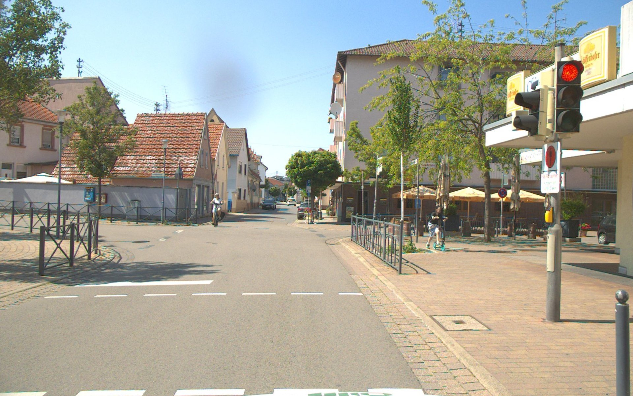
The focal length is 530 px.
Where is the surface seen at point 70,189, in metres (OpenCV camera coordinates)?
(-16.41, -0.33, 34.80)

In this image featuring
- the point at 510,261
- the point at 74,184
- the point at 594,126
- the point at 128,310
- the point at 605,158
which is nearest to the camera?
the point at 128,310

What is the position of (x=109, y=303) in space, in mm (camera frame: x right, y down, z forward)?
(-2992, 1462, 7507)

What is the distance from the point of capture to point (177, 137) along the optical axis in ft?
130

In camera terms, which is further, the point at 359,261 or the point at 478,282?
the point at 359,261

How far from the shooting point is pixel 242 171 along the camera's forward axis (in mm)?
61125

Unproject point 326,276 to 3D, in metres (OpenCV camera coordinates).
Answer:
(0.09, 1.52, 10.37)

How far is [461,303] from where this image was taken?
749 cm

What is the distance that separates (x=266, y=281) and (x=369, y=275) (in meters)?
2.24

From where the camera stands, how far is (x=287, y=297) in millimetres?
7941

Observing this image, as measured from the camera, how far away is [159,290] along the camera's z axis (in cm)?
863

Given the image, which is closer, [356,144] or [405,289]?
[405,289]

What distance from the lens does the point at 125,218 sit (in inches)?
1335

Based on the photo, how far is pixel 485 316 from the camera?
6664 millimetres

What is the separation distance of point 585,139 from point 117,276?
33.6 ft

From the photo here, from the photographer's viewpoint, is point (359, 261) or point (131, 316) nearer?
point (131, 316)

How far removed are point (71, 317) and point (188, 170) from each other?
104 ft

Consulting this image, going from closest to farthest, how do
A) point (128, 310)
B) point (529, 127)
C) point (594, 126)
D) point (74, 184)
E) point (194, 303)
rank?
point (529, 127)
point (128, 310)
point (194, 303)
point (594, 126)
point (74, 184)

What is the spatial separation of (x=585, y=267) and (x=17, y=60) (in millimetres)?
13115

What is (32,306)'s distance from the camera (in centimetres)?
751

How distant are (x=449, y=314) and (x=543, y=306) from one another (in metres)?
1.44

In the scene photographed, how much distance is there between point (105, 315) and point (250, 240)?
13589 mm

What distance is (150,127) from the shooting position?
40978mm
